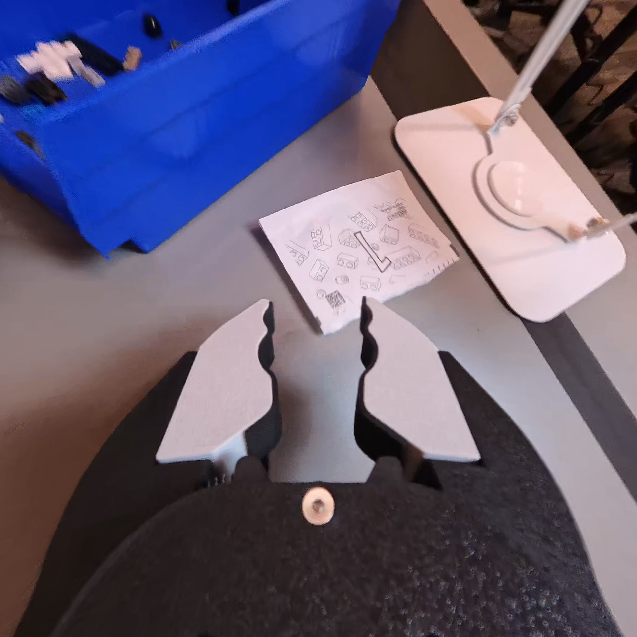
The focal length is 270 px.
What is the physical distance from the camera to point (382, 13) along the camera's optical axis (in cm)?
19.7

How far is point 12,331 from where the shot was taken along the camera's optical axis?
153 mm

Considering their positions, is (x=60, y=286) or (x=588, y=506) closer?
(x=60, y=286)

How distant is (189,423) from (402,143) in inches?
11.26

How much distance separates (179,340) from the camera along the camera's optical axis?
0.17m

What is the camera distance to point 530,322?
224 mm

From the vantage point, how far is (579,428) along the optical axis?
204 mm

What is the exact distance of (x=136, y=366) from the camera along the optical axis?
160 millimetres

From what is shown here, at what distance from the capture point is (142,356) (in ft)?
0.53

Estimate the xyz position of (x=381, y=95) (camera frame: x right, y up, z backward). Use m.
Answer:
(0.064, 0.226, -0.271)

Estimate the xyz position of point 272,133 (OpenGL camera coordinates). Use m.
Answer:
(-0.034, 0.135, -0.195)

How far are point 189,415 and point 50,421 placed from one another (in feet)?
0.45

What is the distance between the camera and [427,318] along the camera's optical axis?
20.6 centimetres

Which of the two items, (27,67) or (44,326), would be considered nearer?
(44,326)

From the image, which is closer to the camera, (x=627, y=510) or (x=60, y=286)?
(x=60, y=286)

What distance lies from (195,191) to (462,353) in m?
0.22

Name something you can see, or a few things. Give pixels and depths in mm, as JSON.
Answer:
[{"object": "numbered paper bag", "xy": [358, 256], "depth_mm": 209}, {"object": "desk", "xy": [103, 310], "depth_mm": 165}, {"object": "loose bricks", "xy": [51, 72], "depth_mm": 199}]

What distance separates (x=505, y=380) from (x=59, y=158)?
0.28 metres
